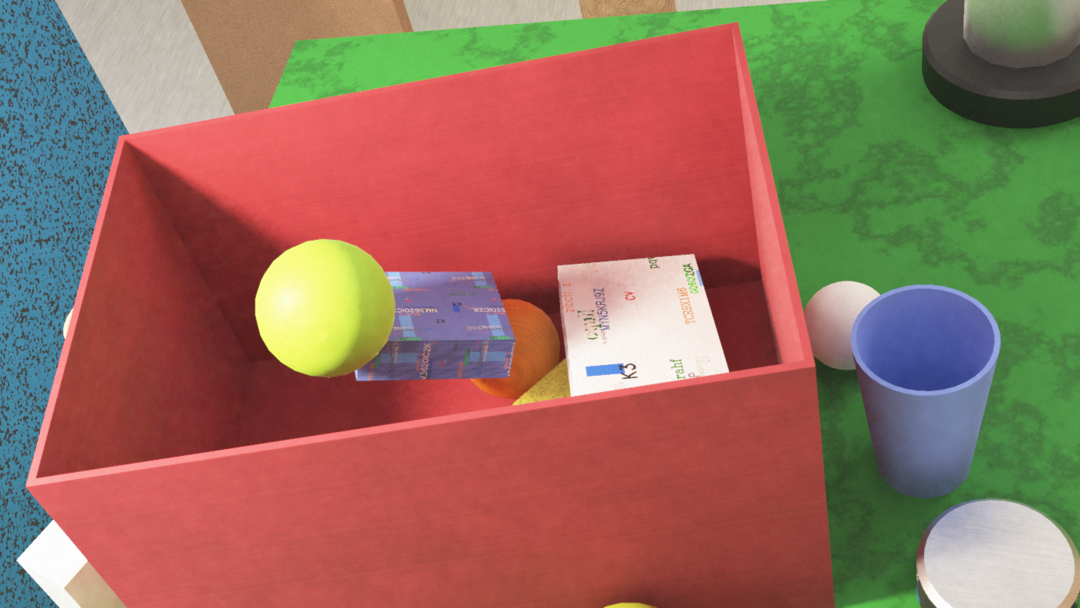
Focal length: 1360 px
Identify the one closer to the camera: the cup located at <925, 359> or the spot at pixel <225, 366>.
cup located at <925, 359>
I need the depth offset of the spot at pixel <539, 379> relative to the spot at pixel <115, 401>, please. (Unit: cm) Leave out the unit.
12.5
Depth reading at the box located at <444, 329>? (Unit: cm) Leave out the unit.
81.2
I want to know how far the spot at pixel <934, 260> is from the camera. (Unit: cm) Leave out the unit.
92.8
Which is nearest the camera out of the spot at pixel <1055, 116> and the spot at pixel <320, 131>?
spot at pixel <320, 131>
